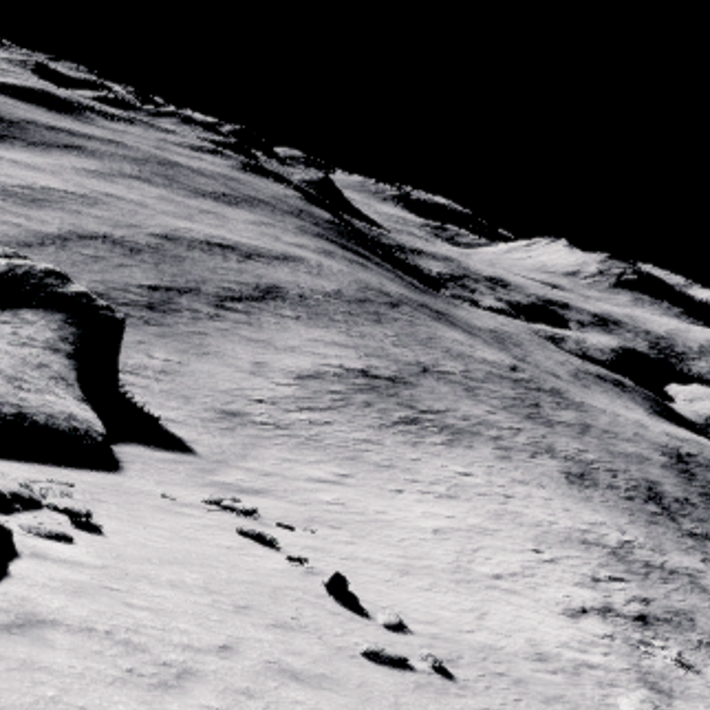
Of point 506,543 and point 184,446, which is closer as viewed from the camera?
point 506,543

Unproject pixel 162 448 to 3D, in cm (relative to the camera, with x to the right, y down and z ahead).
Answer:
(-841, 423, 3034)

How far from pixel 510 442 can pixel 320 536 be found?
3139cm

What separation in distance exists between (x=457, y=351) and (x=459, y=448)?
30980mm

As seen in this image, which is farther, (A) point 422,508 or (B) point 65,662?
(A) point 422,508

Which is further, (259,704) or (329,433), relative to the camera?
(329,433)

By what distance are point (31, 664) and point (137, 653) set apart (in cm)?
164

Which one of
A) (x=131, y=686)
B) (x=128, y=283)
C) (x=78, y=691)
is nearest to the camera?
(x=78, y=691)

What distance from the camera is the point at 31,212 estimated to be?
74.9 meters

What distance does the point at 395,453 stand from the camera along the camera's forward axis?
41656mm

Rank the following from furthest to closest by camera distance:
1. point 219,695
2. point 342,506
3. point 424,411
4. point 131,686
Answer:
point 424,411
point 342,506
point 219,695
point 131,686

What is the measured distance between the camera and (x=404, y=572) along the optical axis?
2171 cm

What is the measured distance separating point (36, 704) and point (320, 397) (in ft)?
138

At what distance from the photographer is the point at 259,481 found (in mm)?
29083

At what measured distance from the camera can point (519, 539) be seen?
31009 millimetres

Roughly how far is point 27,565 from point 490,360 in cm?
7054

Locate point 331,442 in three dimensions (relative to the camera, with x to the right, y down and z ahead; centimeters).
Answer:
(-136, 524, 4051)

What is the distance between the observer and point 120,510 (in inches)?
743

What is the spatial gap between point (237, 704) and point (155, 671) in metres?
1.19

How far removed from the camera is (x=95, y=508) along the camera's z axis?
18.4 metres

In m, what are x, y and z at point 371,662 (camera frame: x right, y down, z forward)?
(0.31, 5.84, 12.80)

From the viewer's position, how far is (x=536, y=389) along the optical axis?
2853 inches

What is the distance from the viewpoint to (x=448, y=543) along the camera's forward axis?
1079 inches
